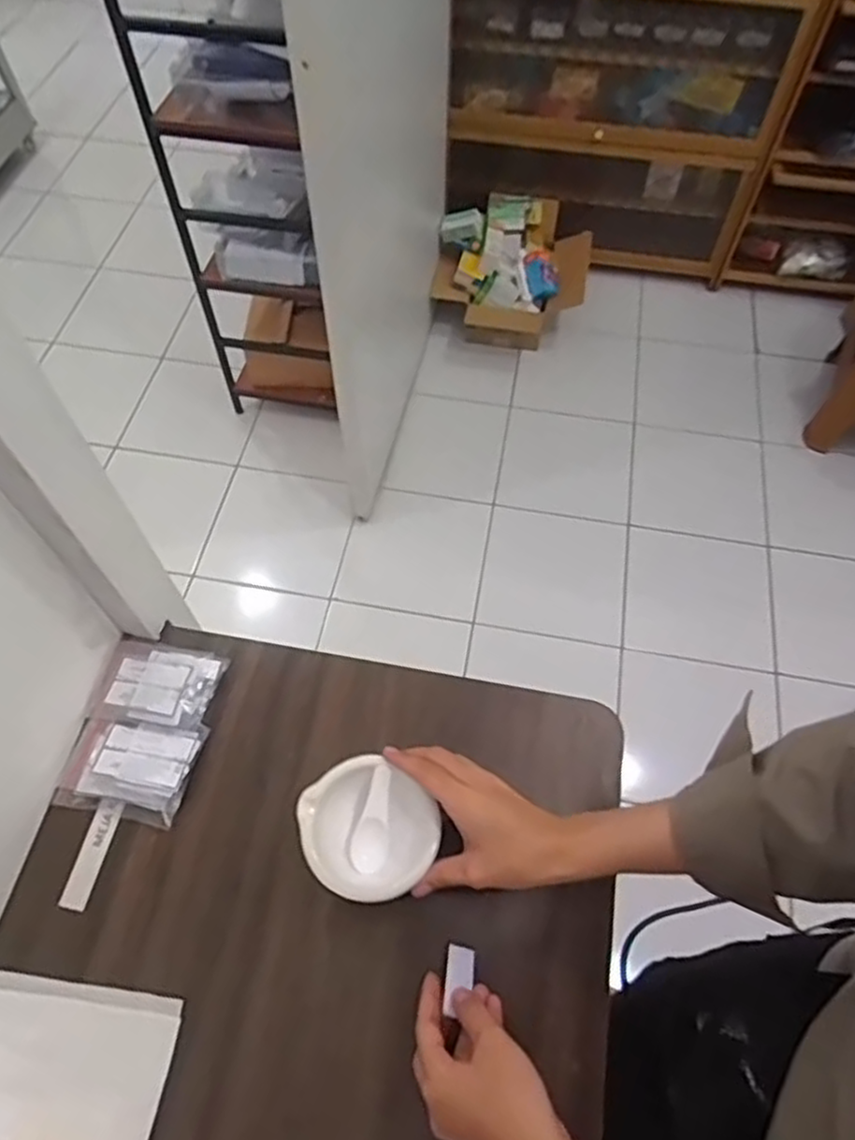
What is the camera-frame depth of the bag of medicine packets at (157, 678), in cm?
60.1
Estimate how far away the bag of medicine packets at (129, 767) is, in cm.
57.5
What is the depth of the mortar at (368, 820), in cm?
53.6
